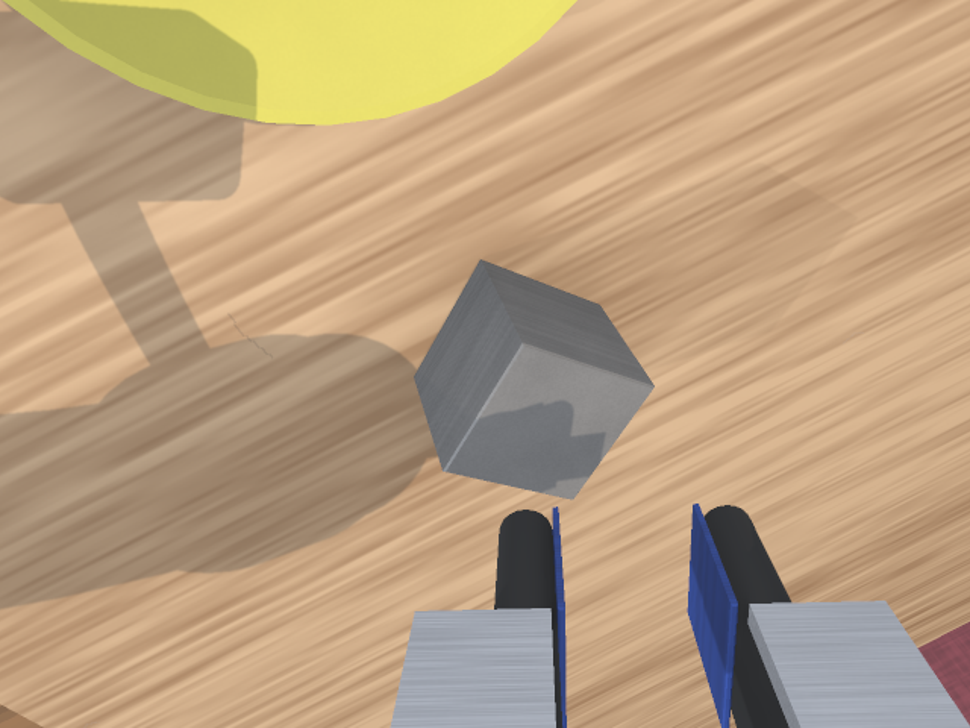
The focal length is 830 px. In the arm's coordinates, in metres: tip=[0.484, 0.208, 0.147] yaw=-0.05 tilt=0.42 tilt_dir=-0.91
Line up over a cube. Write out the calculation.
Cube: pixel (528, 384)
Going straight down, the gripper lands at: (525, 359)
Offset right in the image ≈ 0.000 m
Offset up in the image ≈ -0.008 m
Image right, in the arm's axes = (cos(yaw), sin(yaw)) = (cos(-0.05), sin(-0.05)) = (0.999, -0.050)
Image up, in the arm's axes = (-sin(yaw), cos(yaw)) = (0.050, 0.999)
Move = offset right * image right + offset up * image up = 0.000 * (0.999, -0.050) + (-0.008) * (0.050, 0.999) = (0.000, -0.008) m
New position = tip + move = (0.484, 0.208) + (0.000, -0.008) = (0.484, 0.200) m
Distance to move = sqrt(0.000^2 + (-0.008)^2) = 0.008 m
Lined up before the move (within 0.02 m)? 0.008 < 0.02, so yes
